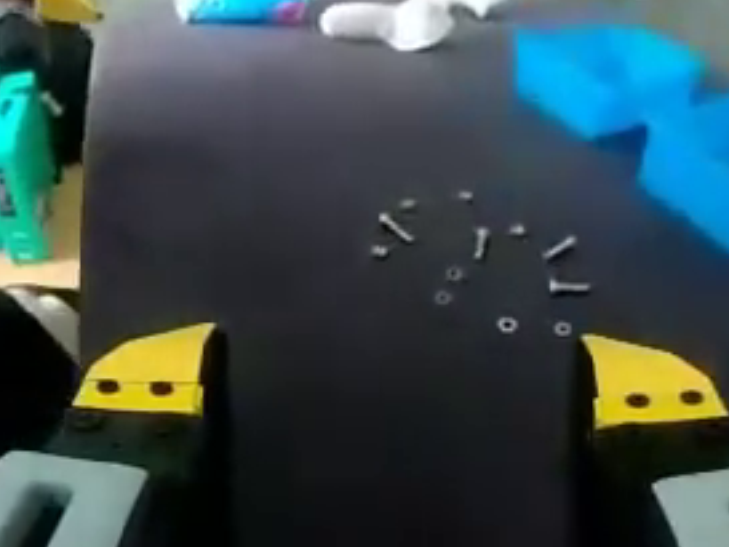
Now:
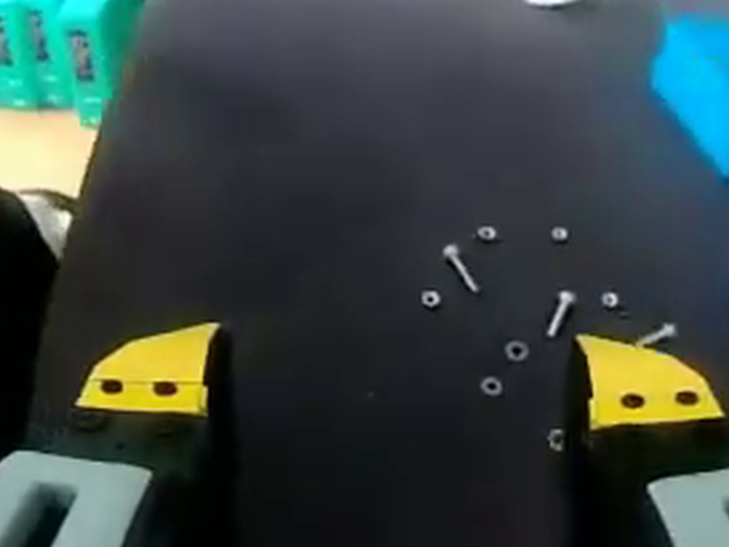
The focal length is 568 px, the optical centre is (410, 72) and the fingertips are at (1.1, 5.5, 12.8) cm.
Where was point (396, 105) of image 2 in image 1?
[316, 135]
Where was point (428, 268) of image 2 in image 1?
[370, 234]
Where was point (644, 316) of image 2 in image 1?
[546, 236]
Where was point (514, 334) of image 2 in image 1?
[449, 262]
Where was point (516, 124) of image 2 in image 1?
[413, 134]
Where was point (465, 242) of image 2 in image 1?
[394, 211]
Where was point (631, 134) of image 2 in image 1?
[506, 126]
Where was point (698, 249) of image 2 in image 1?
[580, 190]
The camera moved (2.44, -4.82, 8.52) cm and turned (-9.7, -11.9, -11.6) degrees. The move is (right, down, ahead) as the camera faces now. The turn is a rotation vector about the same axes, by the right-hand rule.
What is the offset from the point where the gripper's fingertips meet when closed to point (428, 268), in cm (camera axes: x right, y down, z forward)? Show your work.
Same point in image 1: (370, 234)
Lens distortion: small
With the camera's turn undone = (370, 234) rotated by (9.7, 11.9, 11.6) degrees = (466, 135)
Shift in y = 135 - 268 = -133 px
Pixels from centre = 135 - 72 = 63 px
Depth = (focal length * move down - pixels from centre * move ahead) / shift = (568 * (-4.82) - 63 * 8.52) / (-133) = (-2737.76 - 536.76) / (-133) = -3274.52 / (-133) = 24.6 cm
Right of the camera: about 0.8 cm
Down from the camera: about 8.9 cm
From the fingertips = (right, down, depth) - fingertips = (0.8, 8.9, 24.6) - (1.1, 5.5, 12.8) = (-0.3, 3.4, 11.8) cm
Is that point where the fingertips would close? no
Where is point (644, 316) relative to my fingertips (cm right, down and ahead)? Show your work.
Same point in image 1: (546, 236)
Lens distortion: too large to triangulate
Depth: about 23.8 cm
Right of the camera: about 11.2 cm
Down from the camera: about 11.7 cm
From the fingertips = (right, down, depth) - fingertips = (11.2, 11.7, 23.8) - (1.1, 5.5, 12.8) = (10.1, 6.2, 11.0) cm
Is that point where the fingertips would close? no
